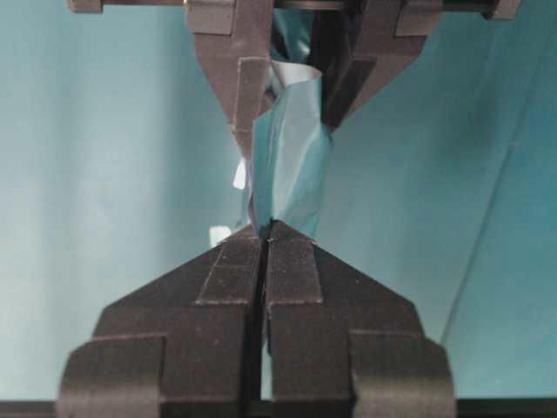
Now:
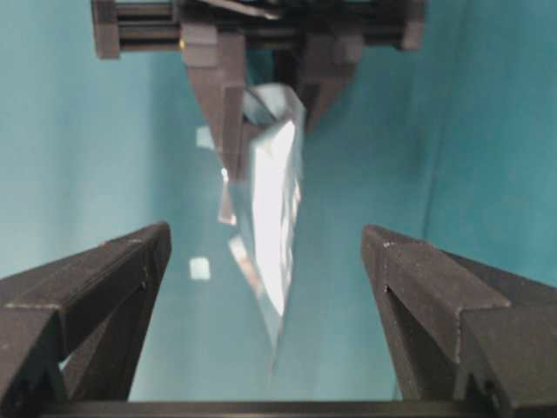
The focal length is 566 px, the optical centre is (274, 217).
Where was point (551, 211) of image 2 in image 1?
out of view
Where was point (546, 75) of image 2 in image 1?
out of view
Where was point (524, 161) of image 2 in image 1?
out of view
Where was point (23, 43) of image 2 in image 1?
out of view
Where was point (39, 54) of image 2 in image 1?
out of view
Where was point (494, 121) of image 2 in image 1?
out of view
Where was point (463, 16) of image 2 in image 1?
out of view
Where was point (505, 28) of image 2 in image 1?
out of view
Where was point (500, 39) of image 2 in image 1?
out of view
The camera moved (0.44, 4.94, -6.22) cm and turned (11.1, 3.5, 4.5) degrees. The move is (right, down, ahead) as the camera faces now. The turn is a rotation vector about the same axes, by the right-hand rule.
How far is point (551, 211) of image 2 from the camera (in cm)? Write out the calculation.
Match in image 1: out of view, so can't triangulate
Estimated depth ≈ 40.1 cm
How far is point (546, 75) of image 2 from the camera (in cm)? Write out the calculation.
Match in image 1: out of view, so can't triangulate
Estimated depth ≈ 36.2 cm
